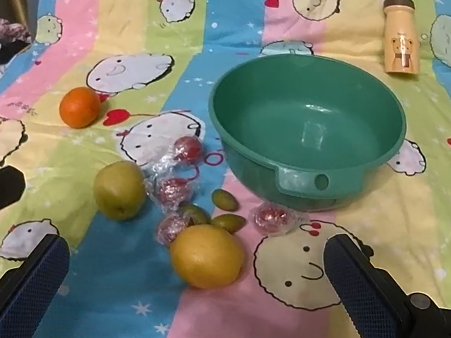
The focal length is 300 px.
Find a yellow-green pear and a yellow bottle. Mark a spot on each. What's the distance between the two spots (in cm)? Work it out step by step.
Yellow-green pear: at (119, 190), depth ≈ 27.8 cm
Yellow bottle: at (400, 43), depth ≈ 41.1 cm
Offset in the image plane ≈ 47.3 cm
Depth offset = 41.1 − 27.8 = 13.3 cm
Straight-line distance = √(offset in the image plane² + depth offset²) = √(47.3² + 13.3²) = 49.1 cm
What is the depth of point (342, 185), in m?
0.21
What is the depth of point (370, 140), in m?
0.32
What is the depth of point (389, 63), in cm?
43.7
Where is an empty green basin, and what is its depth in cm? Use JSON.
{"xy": [309, 126], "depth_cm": 37.1}
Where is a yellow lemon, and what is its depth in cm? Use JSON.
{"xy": [206, 256], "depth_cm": 21.7}
